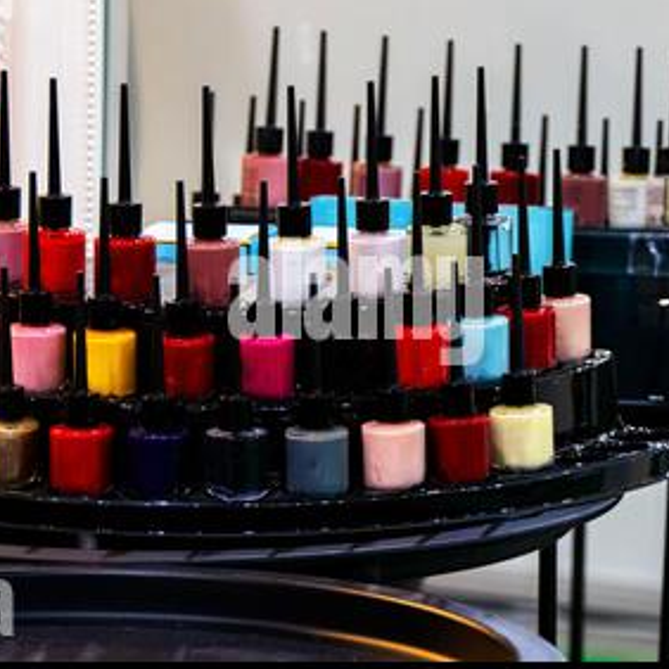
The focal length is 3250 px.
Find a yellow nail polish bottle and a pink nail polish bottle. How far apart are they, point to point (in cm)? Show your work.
Yellow nail polish bottle: pixel (110, 328), depth: about 178.9 cm
Pink nail polish bottle: pixel (36, 323), depth: about 179.7 cm
Gap across the image: about 4.1 cm
Depth gap = 179.7 - 178.9 = 0.8 cm
Total distance = sqrt(gap across the image^2 + depth gap^2) = sqrt(4.1^2 + 0.8^2) = 4.2 cm
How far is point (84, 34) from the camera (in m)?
2.318
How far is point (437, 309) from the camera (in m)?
1.814
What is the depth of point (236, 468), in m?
1.728
